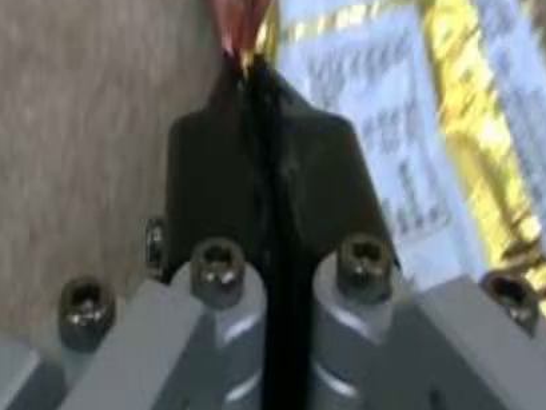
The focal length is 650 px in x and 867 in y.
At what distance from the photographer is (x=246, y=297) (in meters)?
0.094

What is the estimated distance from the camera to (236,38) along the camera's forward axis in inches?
5.39

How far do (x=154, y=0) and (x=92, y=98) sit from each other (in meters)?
0.021

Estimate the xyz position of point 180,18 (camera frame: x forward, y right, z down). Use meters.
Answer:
(0.139, -0.020, -0.031)

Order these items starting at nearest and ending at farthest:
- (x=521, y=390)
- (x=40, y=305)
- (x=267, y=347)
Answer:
(x=521, y=390) < (x=267, y=347) < (x=40, y=305)

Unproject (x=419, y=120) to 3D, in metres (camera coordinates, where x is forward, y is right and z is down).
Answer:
(0.140, 0.030, -0.014)

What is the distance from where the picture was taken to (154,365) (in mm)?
76

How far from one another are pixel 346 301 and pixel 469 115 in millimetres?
63

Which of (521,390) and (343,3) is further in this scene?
(343,3)

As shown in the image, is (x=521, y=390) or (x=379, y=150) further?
(x=379, y=150)

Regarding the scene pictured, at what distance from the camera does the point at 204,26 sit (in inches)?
5.59

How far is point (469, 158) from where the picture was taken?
0.143m

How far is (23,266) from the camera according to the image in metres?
0.125

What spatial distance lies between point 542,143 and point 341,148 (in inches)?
2.29

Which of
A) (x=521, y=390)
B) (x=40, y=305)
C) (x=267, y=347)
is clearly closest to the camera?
(x=521, y=390)

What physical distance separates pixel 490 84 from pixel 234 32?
0.056 meters

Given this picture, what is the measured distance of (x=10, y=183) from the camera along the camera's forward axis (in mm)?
125

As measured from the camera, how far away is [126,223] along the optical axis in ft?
0.435

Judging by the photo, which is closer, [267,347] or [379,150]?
[267,347]

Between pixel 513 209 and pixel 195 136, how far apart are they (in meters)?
0.071

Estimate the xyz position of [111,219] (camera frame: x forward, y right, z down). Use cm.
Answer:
(13.1, -3.3, 0.2)

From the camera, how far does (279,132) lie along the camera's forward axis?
4.60 inches

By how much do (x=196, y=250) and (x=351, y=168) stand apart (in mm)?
31
